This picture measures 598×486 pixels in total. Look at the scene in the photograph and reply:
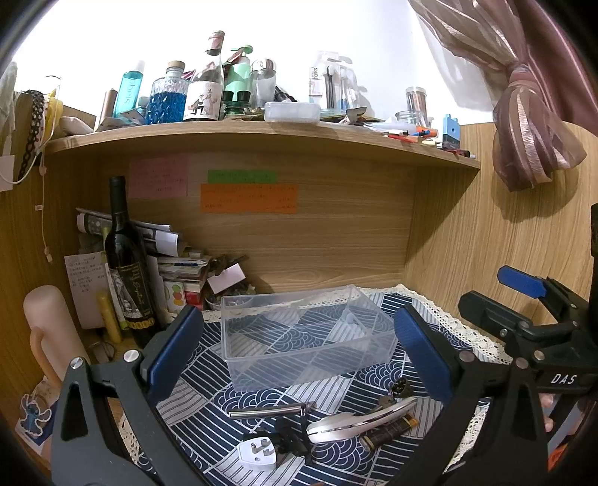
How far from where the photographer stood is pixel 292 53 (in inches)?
16.19

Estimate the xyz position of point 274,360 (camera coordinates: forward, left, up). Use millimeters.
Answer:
(253, 29, -145)

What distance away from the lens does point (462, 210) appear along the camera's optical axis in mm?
394

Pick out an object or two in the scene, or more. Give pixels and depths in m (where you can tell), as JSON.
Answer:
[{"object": "wine bottle", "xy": [127, 269], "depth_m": 0.268}, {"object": "clear plastic divided box", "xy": [307, 337]}, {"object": "cluttered shelf", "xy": [262, 131], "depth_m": 0.245}, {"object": "pink cylinder", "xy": [49, 329]}, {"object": "white plug", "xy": [259, 453]}, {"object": "battery", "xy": [389, 432]}]

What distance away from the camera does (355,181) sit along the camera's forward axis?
0.52 m

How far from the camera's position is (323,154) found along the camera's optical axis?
44.6cm

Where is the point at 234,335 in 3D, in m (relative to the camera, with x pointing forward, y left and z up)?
(0.386, 0.118, -0.172)

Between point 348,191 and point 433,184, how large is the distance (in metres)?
0.22

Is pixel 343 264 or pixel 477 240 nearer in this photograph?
pixel 477 240

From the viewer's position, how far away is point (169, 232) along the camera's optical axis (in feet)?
1.11

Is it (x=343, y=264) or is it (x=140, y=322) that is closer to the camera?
(x=140, y=322)

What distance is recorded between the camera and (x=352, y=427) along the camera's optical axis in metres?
0.18

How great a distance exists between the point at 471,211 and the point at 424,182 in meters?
0.17

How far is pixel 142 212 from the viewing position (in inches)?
16.52

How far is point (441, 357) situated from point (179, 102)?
1.193 feet

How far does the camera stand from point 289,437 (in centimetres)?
19.6

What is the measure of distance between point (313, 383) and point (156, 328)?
0.28m

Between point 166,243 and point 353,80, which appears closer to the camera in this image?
point 166,243
